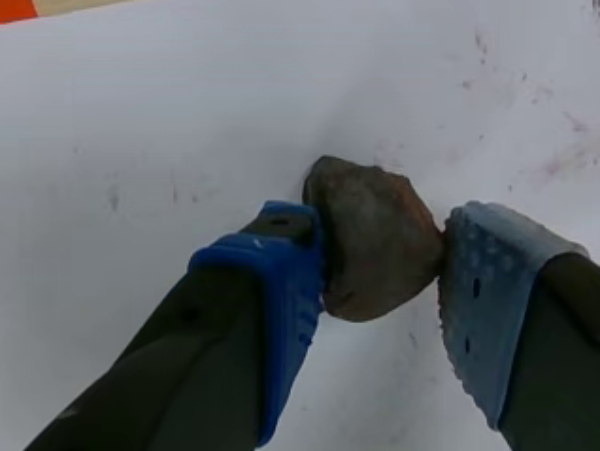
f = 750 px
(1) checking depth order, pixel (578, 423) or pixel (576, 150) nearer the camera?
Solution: pixel (578, 423)
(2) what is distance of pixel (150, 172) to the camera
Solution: about 4.8 inches
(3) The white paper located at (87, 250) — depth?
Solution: about 4.9 inches
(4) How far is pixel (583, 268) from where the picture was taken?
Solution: about 4.2 inches
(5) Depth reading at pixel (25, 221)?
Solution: about 4.8 inches
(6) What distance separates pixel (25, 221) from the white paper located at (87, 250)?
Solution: about 0.4 inches
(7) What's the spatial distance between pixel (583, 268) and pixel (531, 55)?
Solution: about 1.4 inches
